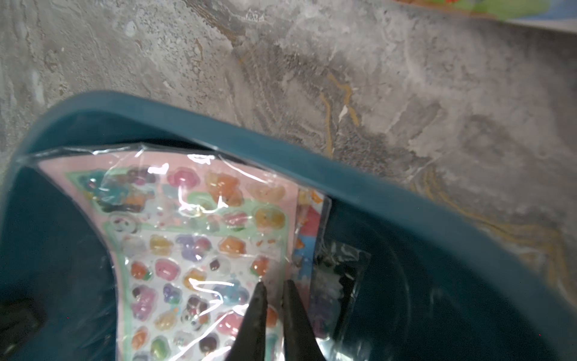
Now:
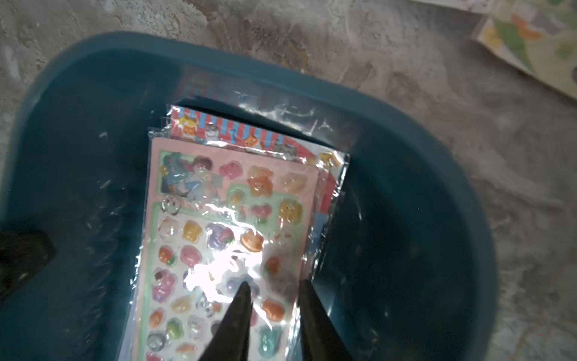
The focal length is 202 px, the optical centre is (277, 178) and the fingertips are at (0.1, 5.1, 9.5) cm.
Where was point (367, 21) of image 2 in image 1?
[434, 48]
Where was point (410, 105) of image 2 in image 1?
[496, 160]
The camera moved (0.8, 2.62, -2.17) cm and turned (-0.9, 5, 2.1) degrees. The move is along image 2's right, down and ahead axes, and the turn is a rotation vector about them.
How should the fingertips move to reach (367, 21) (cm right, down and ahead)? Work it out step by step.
Match in image 1: (434, 48)
Lens distortion: small
Corrected for the turn = (434, 48) rotated by (0.9, -5, -2.1) degrees = (404, 46)
Shift in x = 404 − 367 = 37 px
Pixels from centre = 404 − 277 = 127 px
Depth = (focal length × move right − pixels from centre × move ahead) ÷ shift = (202 × 0.8 − 127 × (-2.17)) ÷ 37 = (161.6 − (-275.59)) ÷ 37 = 437.19 ÷ 37 = 11.8 cm
Right of the camera ≈ 5.3 cm
Down from the camera ≈ -8.5 cm
Offset = (right, down, depth) − fingertips = (5.3, -8.5, 11.8) − (0.1, 5.1, 9.5) = (5.2, -13.6, 2.3) cm
Between the fingers? no
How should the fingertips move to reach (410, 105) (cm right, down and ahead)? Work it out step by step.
Match in image 1: (496, 160)
Lens distortion: small
Corrected for the turn = (496, 160) rotated by (0.9, -5, -2.1) degrees = (460, 151)
Shift in x = 460 − 410 = 50 px
Pixels from centre = 460 − 277 = 183 px
Depth = (focal length × move right − pixels from centre × move ahead) ÷ shift = (202 × 0.8 − 183 × (-2.17)) ÷ 50 = (161.6 − (-397.11)) ÷ 50 = 558.71 ÷ 50 = 11.2 cm
Right of the camera ≈ 7.4 cm
Down from the camera ≈ -3.8 cm
Offset = (right, down, depth) − fingertips = (7.4, -3.8, 11.2) − (0.1, 5.1, 9.5) = (7.3, -8.9, 1.7) cm
Between the fingers? no
